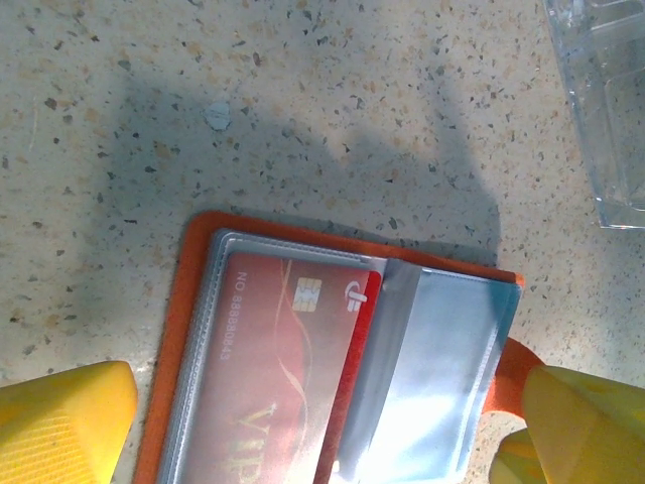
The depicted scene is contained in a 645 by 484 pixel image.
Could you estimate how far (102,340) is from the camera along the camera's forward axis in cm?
11.1

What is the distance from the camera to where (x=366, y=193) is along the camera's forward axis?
0.139m

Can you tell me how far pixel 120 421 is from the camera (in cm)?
8.8

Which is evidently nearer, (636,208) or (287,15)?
(287,15)

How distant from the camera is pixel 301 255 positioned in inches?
4.80

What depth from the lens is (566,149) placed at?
184 mm

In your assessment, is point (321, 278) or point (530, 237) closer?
point (321, 278)

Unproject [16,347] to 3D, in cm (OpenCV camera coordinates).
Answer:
(-8.0, 2.8, 10.2)

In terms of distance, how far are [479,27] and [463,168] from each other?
2.06 inches

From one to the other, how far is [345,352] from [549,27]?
0.513 ft

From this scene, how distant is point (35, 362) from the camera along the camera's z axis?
104mm

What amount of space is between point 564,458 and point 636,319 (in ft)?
0.765

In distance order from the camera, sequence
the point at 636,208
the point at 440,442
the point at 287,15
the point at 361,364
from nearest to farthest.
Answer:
the point at 287,15, the point at 361,364, the point at 440,442, the point at 636,208

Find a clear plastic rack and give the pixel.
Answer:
(605,101)

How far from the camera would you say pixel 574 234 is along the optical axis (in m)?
0.202

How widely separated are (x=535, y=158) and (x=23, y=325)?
0.650 feet

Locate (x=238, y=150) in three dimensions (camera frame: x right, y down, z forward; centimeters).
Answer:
(-2.5, -2.7, 11.6)

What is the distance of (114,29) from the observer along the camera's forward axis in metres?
0.096
